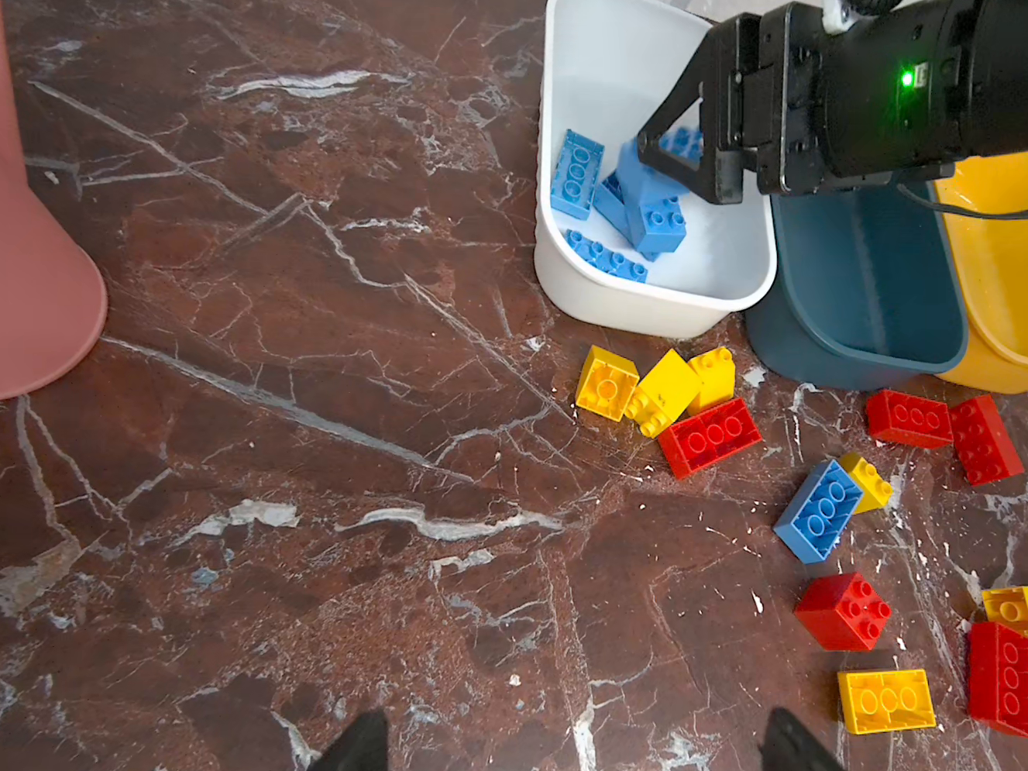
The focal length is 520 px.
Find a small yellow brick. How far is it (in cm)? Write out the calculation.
Pixel: (869, 482)
Edge pixels: (859, 455), (877, 509)
Apparent size = √((877 - 859)² + (509 - 455)²) = 57 px
Real size ≈ 3.8 cm
Depth = focal length × real size / apparent size = 520 × 3.8 / 57 = 34.7 cm
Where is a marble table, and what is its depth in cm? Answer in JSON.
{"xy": [237, 546], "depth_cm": 26.2}
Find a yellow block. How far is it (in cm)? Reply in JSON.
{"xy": [1018, 614], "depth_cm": 38.1}
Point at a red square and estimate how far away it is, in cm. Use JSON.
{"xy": [845, 613], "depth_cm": 31.4}
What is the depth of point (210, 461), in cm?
27.0
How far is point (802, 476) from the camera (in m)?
0.386
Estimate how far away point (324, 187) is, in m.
0.335
